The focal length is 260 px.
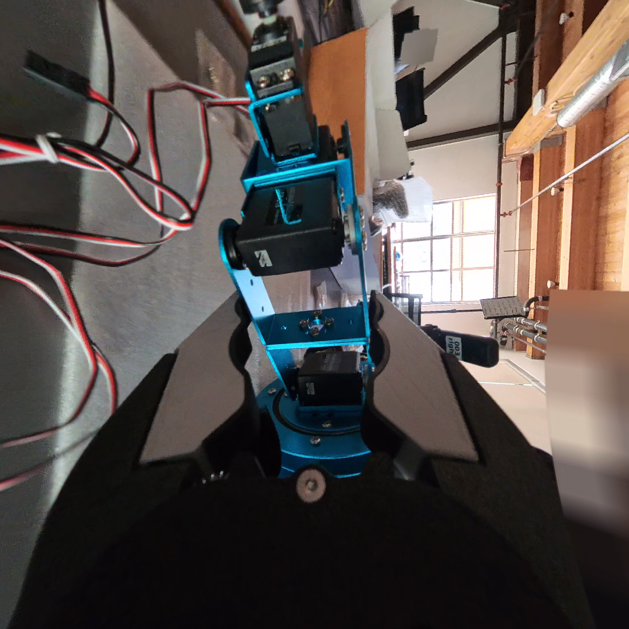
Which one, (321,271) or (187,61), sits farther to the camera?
(321,271)

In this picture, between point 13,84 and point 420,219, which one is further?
point 420,219

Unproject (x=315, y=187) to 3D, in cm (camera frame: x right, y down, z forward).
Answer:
(0.0, -4.8, 10.1)

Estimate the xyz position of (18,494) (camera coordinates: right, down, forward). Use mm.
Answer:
(-104, 63, 93)

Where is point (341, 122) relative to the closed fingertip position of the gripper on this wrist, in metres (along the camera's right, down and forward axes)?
(0.035, -0.235, 0.190)

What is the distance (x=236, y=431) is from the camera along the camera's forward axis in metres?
0.068

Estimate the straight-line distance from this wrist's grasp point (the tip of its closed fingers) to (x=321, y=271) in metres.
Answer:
0.305

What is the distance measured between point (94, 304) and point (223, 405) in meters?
0.087

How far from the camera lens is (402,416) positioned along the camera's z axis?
0.069m

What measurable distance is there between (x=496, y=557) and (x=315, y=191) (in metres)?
0.107

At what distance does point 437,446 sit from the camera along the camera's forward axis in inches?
2.46

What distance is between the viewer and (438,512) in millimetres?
48

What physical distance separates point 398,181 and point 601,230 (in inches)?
193.53

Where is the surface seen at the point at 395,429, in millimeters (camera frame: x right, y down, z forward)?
(20, 29, 66)

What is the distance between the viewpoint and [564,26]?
4.331 m

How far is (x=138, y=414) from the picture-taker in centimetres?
6.9

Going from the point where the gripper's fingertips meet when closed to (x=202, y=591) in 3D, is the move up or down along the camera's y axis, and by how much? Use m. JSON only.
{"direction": "down", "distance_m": 0.056}

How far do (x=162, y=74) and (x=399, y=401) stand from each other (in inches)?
8.10

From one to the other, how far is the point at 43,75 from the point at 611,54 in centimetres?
512.5

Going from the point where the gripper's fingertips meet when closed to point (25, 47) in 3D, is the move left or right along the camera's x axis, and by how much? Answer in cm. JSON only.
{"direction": "left", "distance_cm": 10.5}

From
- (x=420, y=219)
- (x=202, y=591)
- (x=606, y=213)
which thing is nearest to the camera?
(x=202, y=591)

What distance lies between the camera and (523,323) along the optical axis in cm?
491.7

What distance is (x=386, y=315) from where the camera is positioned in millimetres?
110

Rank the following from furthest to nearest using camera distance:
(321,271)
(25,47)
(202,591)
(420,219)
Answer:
(420,219), (321,271), (25,47), (202,591)

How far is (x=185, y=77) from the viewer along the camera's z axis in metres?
0.166

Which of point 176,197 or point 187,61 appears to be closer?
point 176,197

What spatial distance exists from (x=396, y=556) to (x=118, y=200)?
162 millimetres
